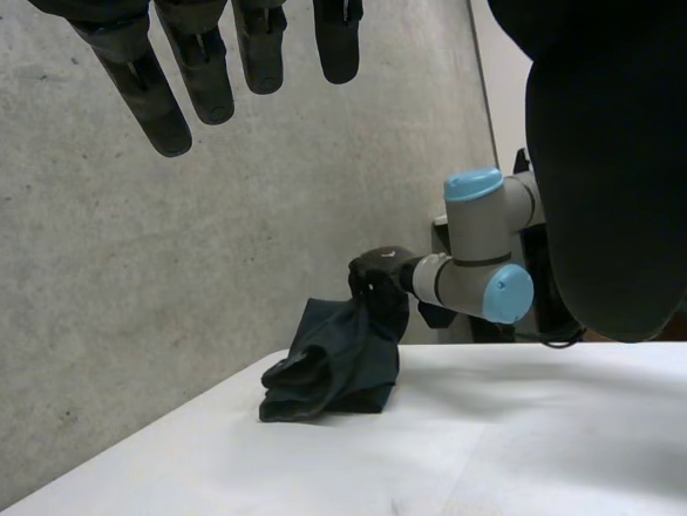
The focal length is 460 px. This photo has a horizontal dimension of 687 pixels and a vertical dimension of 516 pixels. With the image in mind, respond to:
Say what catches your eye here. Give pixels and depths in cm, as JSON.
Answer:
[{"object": "garment", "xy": [328, 367], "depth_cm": 62.2}]

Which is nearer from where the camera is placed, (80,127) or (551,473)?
(551,473)

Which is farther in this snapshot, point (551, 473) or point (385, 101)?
point (385, 101)

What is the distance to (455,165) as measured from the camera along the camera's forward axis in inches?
83.60

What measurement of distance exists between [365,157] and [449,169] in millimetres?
742

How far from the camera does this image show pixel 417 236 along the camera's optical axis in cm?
170.3

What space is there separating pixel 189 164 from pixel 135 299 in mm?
281

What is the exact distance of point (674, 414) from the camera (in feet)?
1.488

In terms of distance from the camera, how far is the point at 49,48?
703 mm

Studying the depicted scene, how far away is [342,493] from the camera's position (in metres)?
0.456

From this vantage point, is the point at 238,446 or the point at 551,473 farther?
the point at 238,446

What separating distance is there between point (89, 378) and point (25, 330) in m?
0.117

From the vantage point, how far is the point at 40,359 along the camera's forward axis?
0.645 meters

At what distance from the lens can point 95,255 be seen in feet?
2.375

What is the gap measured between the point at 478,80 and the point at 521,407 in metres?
2.432

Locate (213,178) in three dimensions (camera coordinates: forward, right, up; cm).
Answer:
(93.8, -26.2, 16.1)

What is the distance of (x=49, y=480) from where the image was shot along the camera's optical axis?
0.636 metres

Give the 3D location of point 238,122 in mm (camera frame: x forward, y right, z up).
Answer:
(1011, -229, 296)
